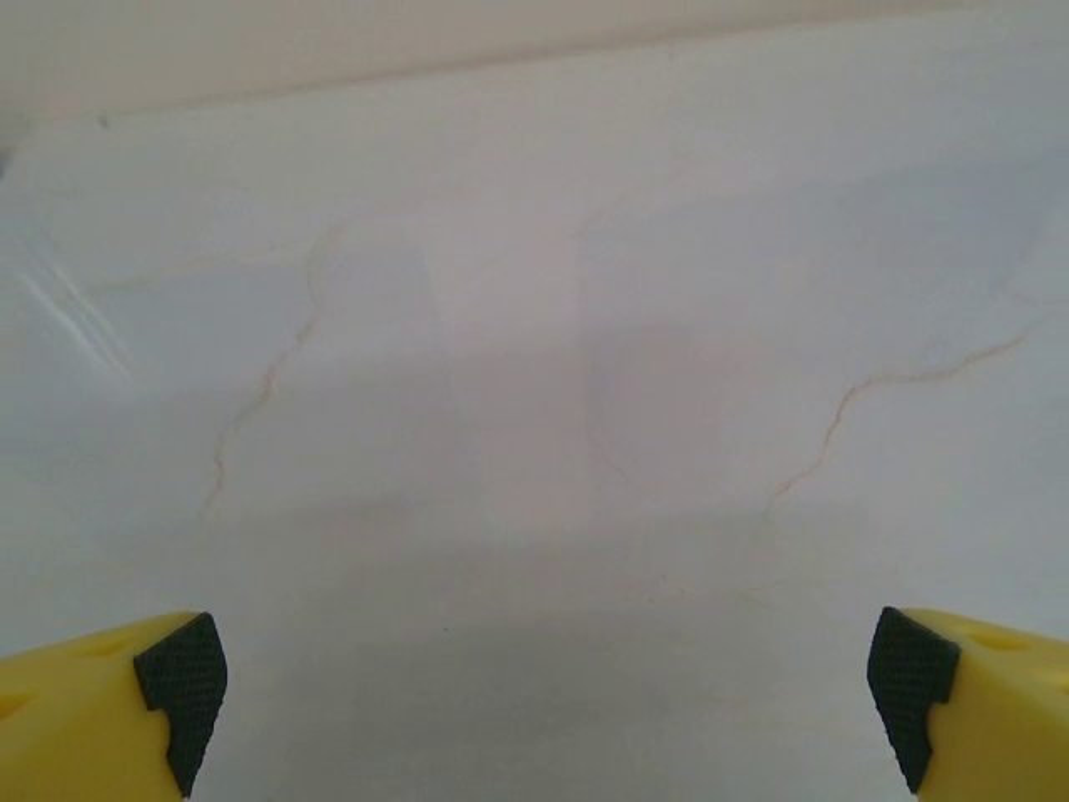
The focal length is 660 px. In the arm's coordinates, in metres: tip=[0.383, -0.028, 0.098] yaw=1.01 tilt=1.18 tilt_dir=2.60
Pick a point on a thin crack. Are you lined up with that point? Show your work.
Thin crack: pixel (941, 375)
Going straight down, the gripper lands at: (571, 780)
Error right in the picture ≈ 0.133 m
Error up in the picture ≈ 0.120 m
Picture right, in the arm's axes = (cos(yaw), sin(yaw)) = (cos(1.01), sin(1.01)) = (0.532, 0.847)
Picture up, in the arm's axes = (-sin(yaw), cos(yaw)) = (-0.847, 0.532)
Move = error right × picture right + error up × picture up = 0.133 × (0.532, 0.847) + 0.120 × (-0.847, 0.532) = (-0.031, 0.176) m
New position = tip + move = (0.383, -0.028) + (-0.031, 0.176) = (0.352, 0.148) m
Length of the move = √((-0.031)² + 0.176²) = 0.179 m
Lined up (within 0.02 m)? 0.179 ≥ 0.02, so no
